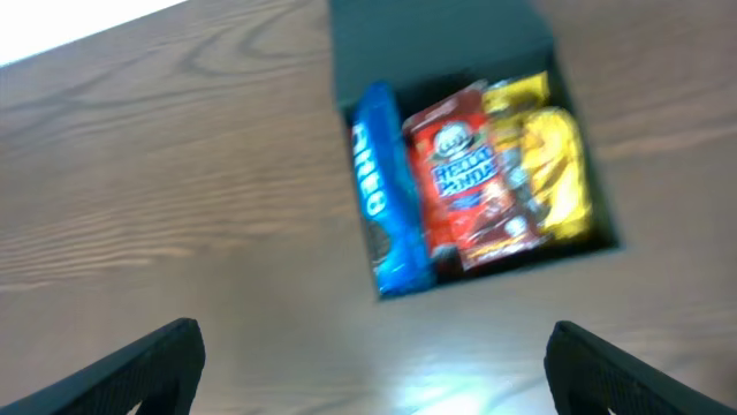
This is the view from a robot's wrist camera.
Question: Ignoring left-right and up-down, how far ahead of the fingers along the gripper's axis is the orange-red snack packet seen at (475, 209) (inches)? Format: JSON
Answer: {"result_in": 8.2}

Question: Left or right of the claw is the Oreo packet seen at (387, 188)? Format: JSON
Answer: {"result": "right"}

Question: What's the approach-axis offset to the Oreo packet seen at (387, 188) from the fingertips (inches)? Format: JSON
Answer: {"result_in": 8.4}

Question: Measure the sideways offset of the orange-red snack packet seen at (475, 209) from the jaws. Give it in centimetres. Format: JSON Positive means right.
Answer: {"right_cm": 8.6}

